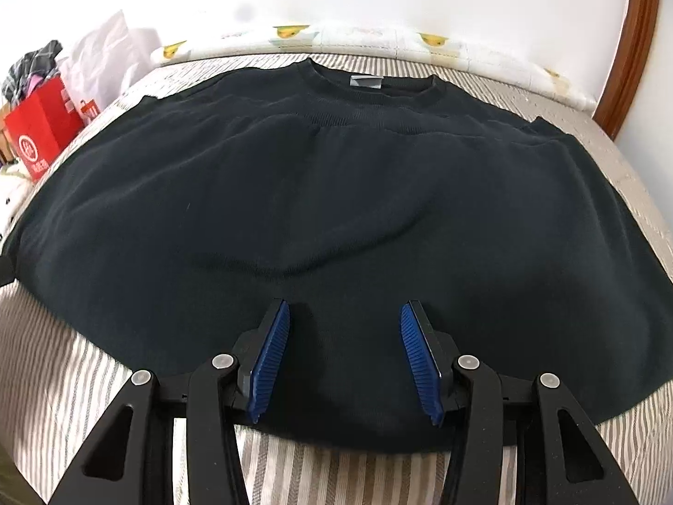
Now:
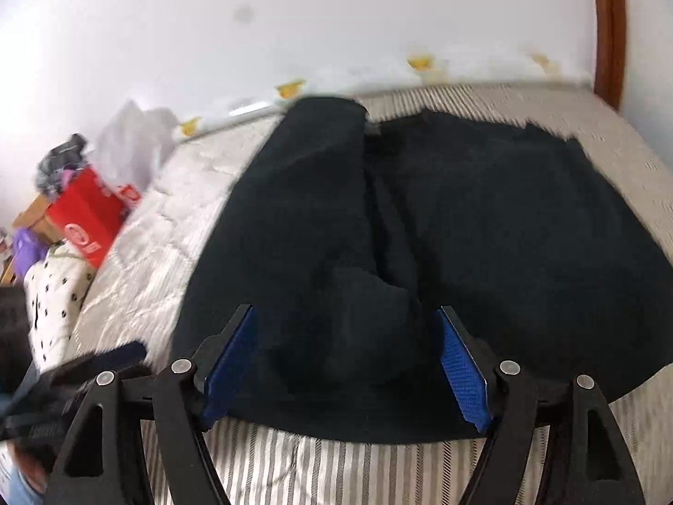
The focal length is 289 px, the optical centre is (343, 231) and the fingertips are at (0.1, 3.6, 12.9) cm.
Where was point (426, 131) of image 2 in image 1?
[436, 96]
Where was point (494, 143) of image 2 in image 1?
[505, 127]
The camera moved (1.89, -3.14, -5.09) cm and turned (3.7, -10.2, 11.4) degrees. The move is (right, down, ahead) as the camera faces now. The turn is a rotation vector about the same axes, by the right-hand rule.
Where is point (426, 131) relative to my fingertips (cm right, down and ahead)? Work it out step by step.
In image 1: (436, 96)
Lens distortion: too large to triangulate
Depth by eye ≈ 31.9 cm
Right of the camera ≈ 10.0 cm
Down from the camera ≈ -12.0 cm
From the fingertips = (right, down, depth) - fingertips = (10.0, -12.0, 31.9) - (0.1, 3.6, 12.9) = (9.9, -15.6, 19.0) cm
Between the fingers? no
